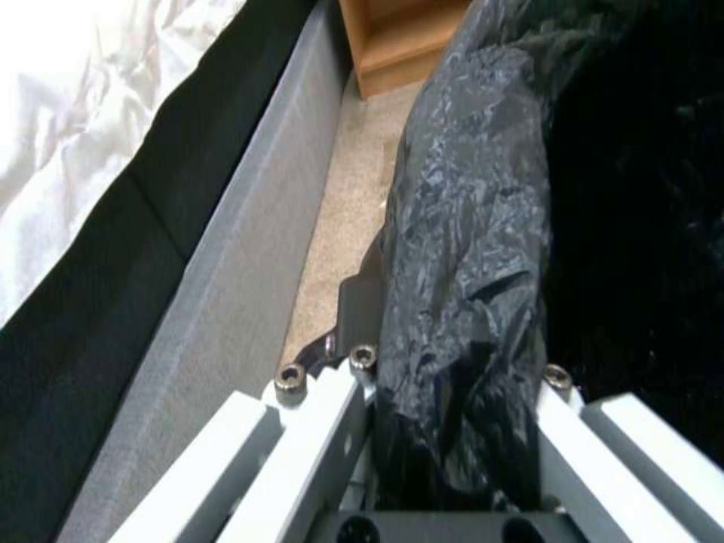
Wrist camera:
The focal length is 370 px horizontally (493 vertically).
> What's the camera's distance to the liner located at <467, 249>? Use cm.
8.6
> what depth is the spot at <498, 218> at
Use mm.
87
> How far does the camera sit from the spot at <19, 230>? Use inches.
9.2
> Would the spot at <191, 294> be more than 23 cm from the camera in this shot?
Yep.
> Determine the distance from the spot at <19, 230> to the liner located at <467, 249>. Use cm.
28.6
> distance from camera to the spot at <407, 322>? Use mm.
83
